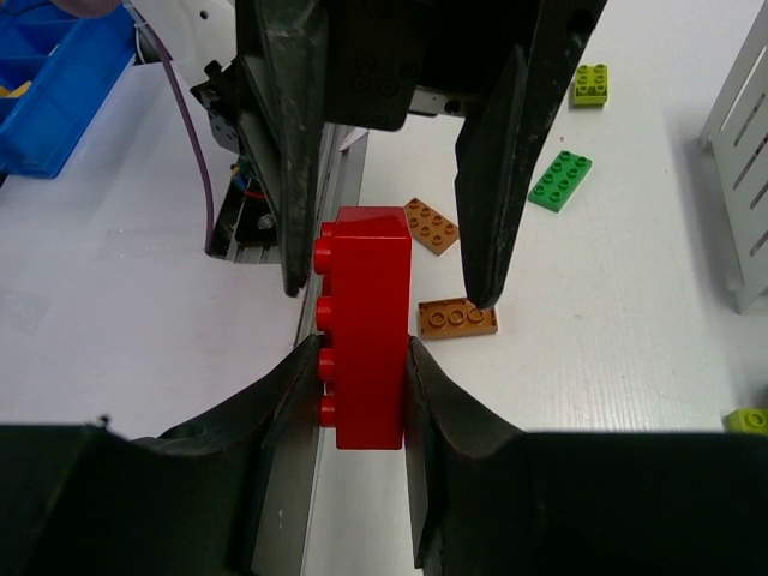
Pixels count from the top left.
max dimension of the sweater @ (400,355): Not in frame.
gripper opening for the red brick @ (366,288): 2.3 cm.
